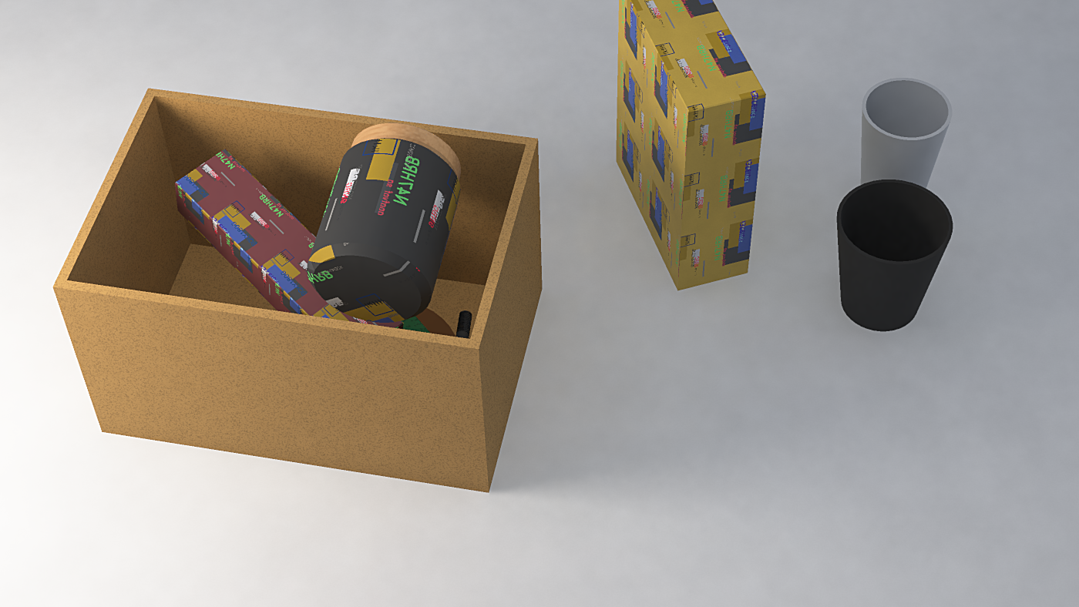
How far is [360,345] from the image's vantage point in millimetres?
1263

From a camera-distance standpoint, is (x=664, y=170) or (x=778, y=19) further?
(x=778, y=19)

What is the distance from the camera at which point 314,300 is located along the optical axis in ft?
4.380

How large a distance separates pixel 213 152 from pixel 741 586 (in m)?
0.519

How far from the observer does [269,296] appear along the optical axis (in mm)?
1366

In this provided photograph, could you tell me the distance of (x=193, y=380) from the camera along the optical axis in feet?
4.380

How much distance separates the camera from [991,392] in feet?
4.659

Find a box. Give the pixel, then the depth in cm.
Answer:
(689, 135), 135.6 cm

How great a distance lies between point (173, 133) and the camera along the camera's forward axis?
1429 mm

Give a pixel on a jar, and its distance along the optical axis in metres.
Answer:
(386, 224), 1.271 metres

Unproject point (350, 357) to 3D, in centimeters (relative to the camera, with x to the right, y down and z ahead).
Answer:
(-12.9, 3.7, 127.6)

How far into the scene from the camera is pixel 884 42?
1672mm

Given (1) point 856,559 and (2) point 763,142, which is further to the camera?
(2) point 763,142

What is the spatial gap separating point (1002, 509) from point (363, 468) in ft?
1.533

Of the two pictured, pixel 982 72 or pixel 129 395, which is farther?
pixel 982 72

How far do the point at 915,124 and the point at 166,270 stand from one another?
614 mm

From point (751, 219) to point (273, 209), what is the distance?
369mm

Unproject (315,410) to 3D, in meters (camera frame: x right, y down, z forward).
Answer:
(-0.160, 0.077, 1.333)

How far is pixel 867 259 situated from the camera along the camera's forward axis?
4.550 feet
